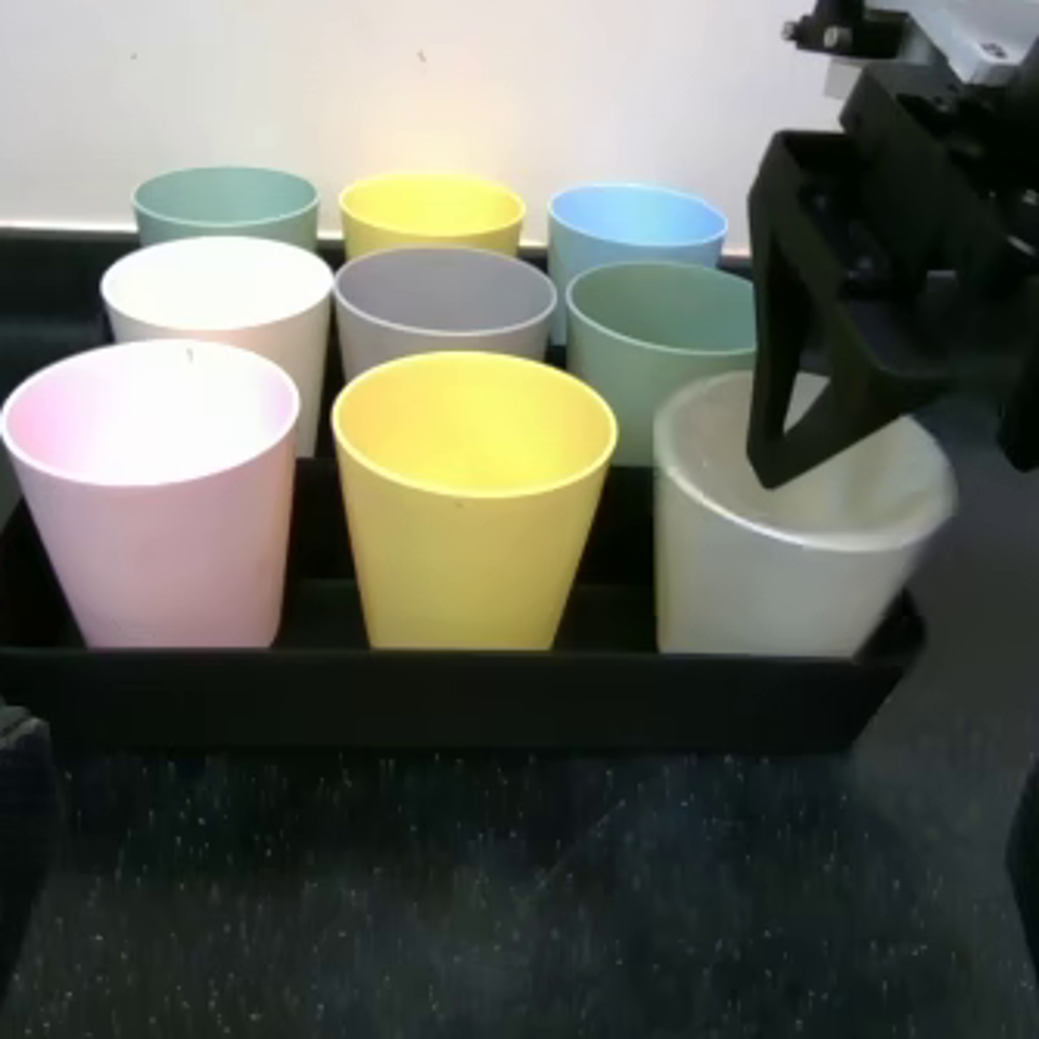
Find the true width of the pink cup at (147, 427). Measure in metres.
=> 0.065 metres
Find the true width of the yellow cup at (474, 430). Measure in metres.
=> 0.064 metres
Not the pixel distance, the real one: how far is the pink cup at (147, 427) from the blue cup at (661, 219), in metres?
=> 0.242 metres
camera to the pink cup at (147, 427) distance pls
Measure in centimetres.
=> 28.8 centimetres
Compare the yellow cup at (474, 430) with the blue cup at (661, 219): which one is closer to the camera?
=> The yellow cup
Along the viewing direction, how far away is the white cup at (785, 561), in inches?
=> 9.8 inches
